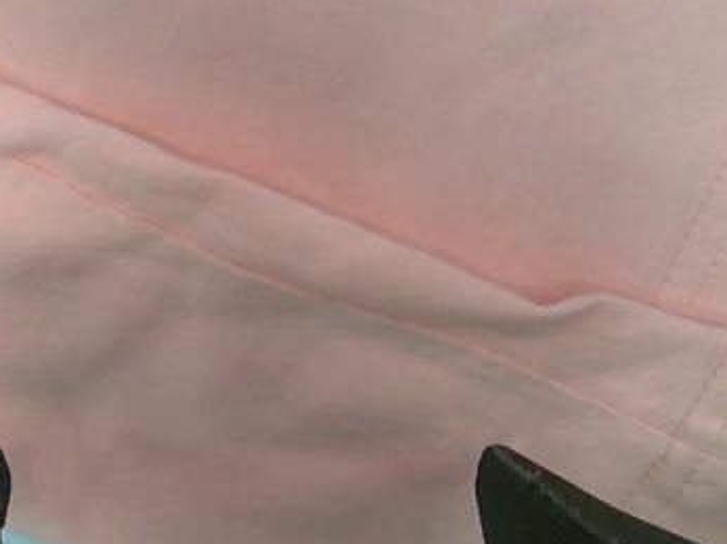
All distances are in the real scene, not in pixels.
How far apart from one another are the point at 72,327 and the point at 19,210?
2.5 centimetres

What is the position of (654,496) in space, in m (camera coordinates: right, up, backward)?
(0.058, -0.045, -0.170)

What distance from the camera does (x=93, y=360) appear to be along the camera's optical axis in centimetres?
16.3

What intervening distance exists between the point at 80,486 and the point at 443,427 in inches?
3.12

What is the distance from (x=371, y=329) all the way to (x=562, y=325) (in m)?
0.04

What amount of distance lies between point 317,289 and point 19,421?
7.0 cm

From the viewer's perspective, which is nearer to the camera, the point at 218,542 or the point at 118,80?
the point at 118,80

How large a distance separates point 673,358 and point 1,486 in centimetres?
12.4

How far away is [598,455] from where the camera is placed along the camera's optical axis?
0.555ft

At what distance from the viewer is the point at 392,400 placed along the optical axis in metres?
0.17

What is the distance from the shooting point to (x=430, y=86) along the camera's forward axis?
0.15 m

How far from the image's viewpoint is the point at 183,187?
0.15 metres

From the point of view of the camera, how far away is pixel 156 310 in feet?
0.53

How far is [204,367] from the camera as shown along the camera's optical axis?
0.16 m

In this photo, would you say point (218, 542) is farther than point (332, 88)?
Yes

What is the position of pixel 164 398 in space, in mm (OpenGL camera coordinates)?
(-41, -26, -166)

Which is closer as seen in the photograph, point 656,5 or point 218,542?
point 656,5

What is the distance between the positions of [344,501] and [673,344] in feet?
0.23

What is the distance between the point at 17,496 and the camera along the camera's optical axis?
172 millimetres

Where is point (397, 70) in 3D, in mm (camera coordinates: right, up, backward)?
(5, 35, -150)

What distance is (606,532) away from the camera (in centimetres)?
10.2
